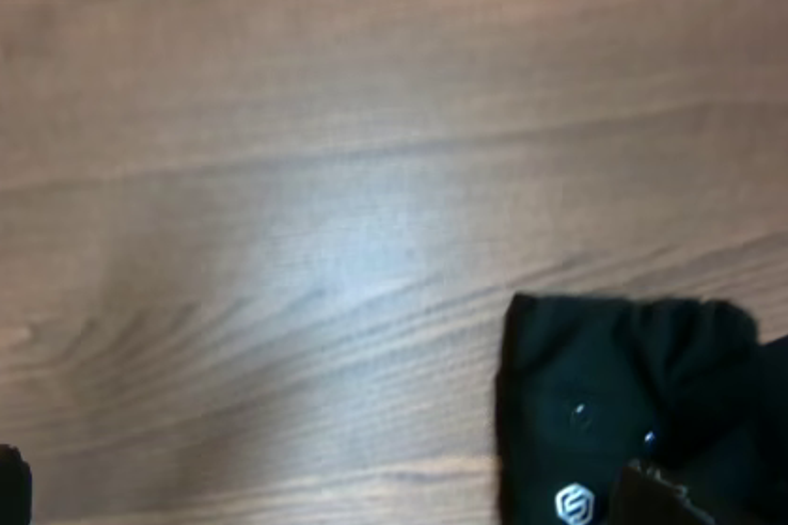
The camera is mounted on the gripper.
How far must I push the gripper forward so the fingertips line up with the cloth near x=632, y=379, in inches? 10.3 in
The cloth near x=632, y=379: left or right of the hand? Right
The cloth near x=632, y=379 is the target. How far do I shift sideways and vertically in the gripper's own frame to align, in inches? 8.1 in to the right, then 6.9 in down
